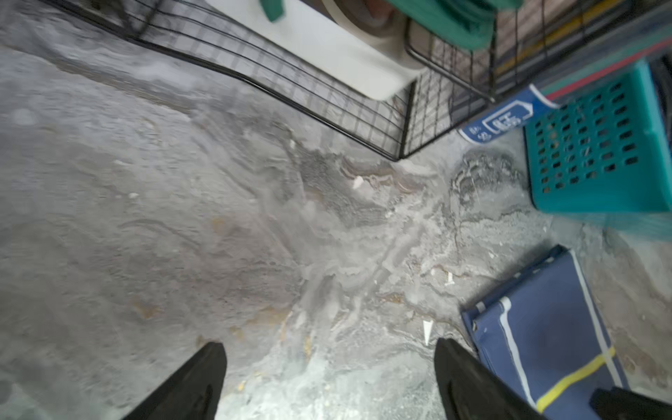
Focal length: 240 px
- point-to-point distance the pillowcase at (545, 342)–the teal basket at (595, 146): 178 mm
- Distance (the spot at pixel (282, 156), the spot at pixel (183, 86)): 82 mm
- closer one (the pillowcase at (545, 342), the spot at pixel (123, 61)): The spot at pixel (123, 61)
- range the spot at pixel (411, 50) to the spot at pixel (339, 155): 91 mm
- the teal basket at (595, 146) depth estimate: 208 mm
